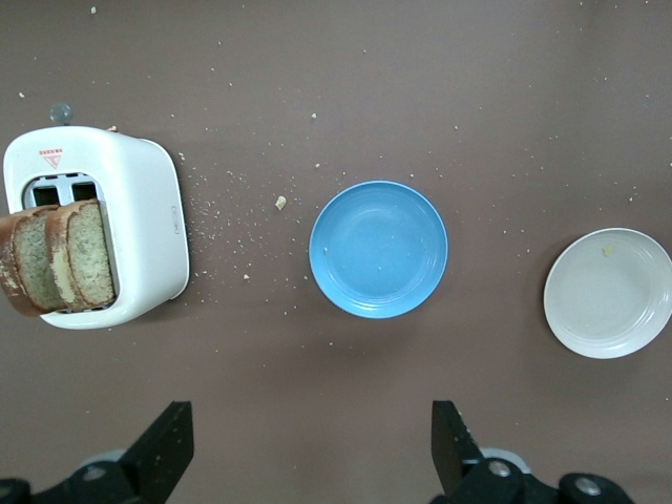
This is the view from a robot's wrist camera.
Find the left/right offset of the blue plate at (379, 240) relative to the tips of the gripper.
It's 6.8 cm to the right.

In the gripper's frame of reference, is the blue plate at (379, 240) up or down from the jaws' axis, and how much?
Shift 4.7 cm up.

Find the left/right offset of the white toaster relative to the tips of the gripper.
It's 28.3 cm to the left.

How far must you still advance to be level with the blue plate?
About 43.7 cm along the axis.

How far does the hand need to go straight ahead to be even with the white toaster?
Approx. 27.3 cm.

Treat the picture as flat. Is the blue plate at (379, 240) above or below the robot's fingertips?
The blue plate at (379, 240) appears above the robot's fingertips in the picture.

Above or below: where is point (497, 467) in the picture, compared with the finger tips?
In the picture, point (497, 467) is below the finger tips.

